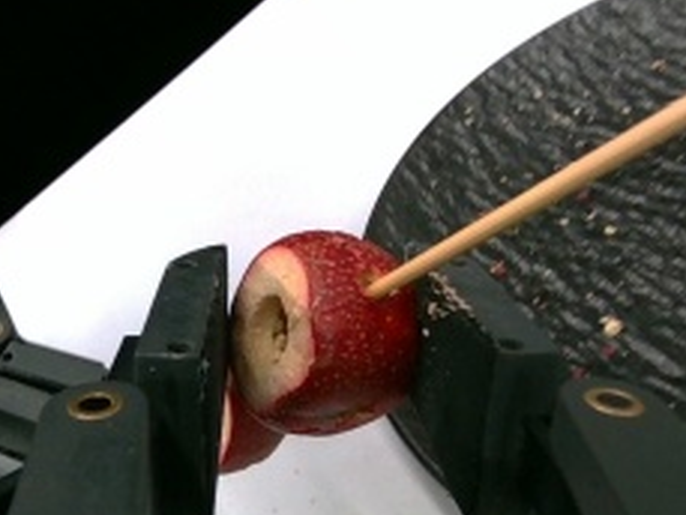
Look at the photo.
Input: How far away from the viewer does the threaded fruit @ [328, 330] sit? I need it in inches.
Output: 3.4 in
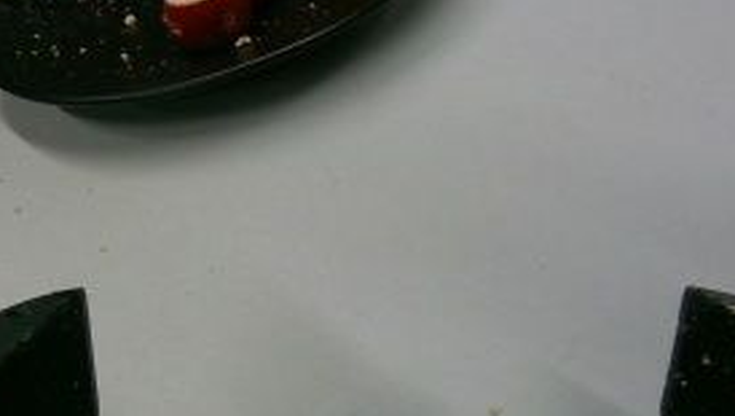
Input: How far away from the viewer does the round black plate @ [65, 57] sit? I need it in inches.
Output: 8.5 in
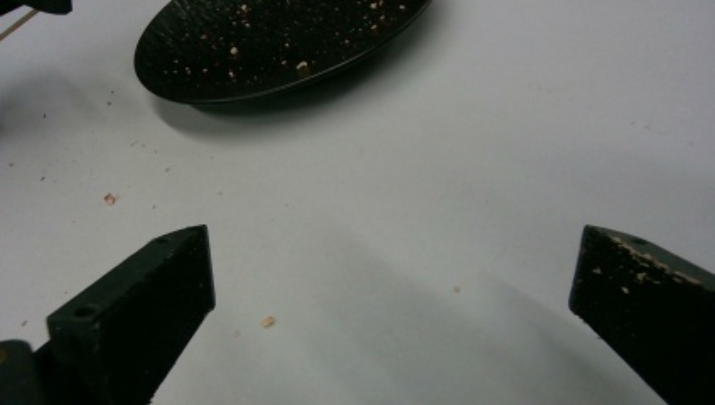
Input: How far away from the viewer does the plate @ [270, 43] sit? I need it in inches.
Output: 9.2 in
